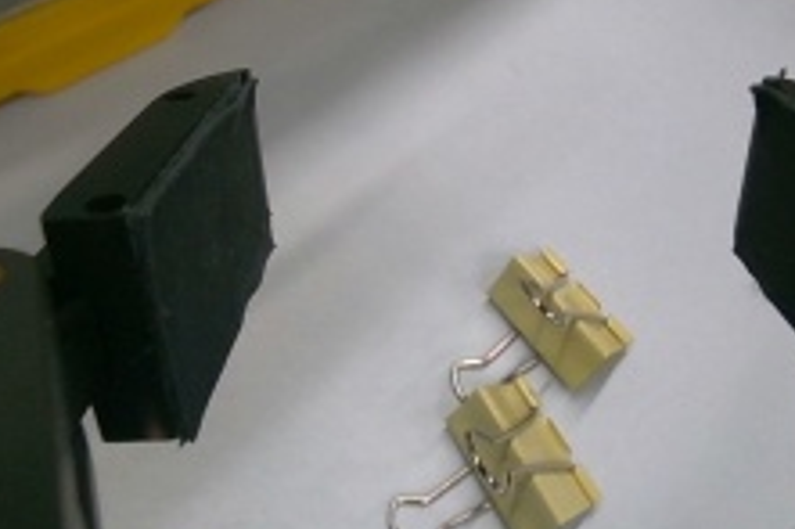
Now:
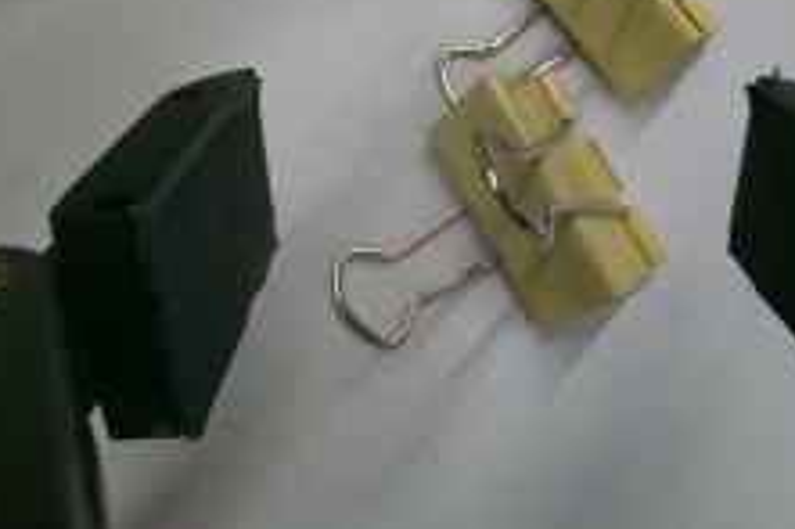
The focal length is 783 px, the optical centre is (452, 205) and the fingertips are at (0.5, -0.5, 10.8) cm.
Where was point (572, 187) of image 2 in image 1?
[535, 454]
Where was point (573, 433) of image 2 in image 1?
out of view
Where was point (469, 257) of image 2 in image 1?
[474, 500]
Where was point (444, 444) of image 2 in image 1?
out of view
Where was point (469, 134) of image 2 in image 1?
[466, 430]
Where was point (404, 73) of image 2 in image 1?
[431, 381]
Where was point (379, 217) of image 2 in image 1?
[419, 476]
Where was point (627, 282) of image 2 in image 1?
[573, 515]
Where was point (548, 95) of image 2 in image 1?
[521, 392]
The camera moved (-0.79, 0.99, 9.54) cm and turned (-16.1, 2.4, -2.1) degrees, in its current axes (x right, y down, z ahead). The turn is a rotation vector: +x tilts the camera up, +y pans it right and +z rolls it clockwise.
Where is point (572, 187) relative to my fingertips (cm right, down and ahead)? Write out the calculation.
Same point in image 1: (535, 454)
Lens distortion: small
Without the rotation = (535, 454) rotated by (16.1, -2.4, 2.1) degrees = (494, 228)
Parallax in x = 494 - 572 = -78 px
Pixels from centre = 494 - 452 = 42 px
Depth = (focal length · move right - pixels from centre · move ahead) / parallax = (783 · (-0.79) - 42 · 9.54) / (-78) = (-618.57 - 400.68) / (-78) = -1019.25 / (-78) = 13.1 cm
Right of the camera = (x - centre x) · depth / focal length = (572 - 452) · 13.1 / 783 = 2.0 cm
Down from the camera = (y - centre y) · depth / focal length = (187 - 205) · 13.1 / 783 = -0.3 cm
Offset = (right, down, depth) - fingertips = (2.0, -0.3, 13.1) - (0.5, -0.5, 10.8) = (1.5, 0.2, 2.3) cm
Is that point where the fingertips would close? no
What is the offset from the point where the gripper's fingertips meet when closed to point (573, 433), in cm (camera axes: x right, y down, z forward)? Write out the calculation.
Same point in image 1: out of view, so can't triangulate
Depth ≈ 13.5 cm
Right of the camera = (x - centre x) · depth / focal length = (573 - 452) · 13.5 / 783 = 2.1 cm
Down from the camera = (y - centre y) · depth / focal length = (433 - 205) · 13.5 / 783 = 3.9 cm
Offset = (right, down, depth) - fingertips = (2.1, 3.9, 13.5) - (0.5, -0.5, 10.8) = (1.6, 4.4, 2.7) cm
Is that point where the fingertips would close? no
